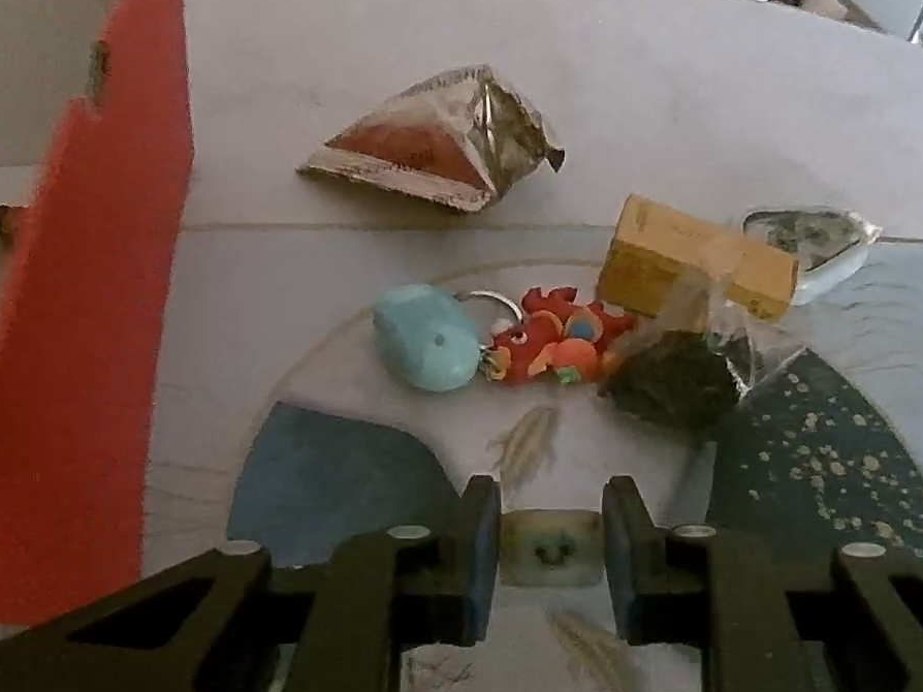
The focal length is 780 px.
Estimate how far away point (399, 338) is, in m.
0.239
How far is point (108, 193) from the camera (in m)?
0.174
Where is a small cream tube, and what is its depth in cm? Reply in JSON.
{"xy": [548, 551], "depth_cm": 13.4}
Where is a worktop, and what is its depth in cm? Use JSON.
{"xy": [710, 77], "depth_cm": 44.3}
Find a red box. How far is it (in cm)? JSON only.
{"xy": [70, 283], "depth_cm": 14.4}
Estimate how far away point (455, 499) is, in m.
0.223
